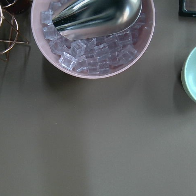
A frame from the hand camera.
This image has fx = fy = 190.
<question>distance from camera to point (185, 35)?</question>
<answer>It's about 39.9 centimeters away.</answer>
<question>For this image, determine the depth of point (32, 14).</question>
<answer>Point (32, 14) sits about 30.3 centimeters away.</answer>
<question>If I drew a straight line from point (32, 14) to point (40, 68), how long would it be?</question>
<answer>My estimate is 12.0 centimeters.</answer>
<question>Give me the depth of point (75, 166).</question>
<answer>Close to 38.9 centimeters.</answer>
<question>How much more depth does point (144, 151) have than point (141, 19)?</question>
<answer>It's 5.9 centimeters deeper.</answer>
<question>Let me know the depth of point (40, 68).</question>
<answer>It's roughly 39.7 centimeters from the lens.</answer>
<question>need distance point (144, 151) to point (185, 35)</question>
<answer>It's about 25.7 centimeters.</answer>
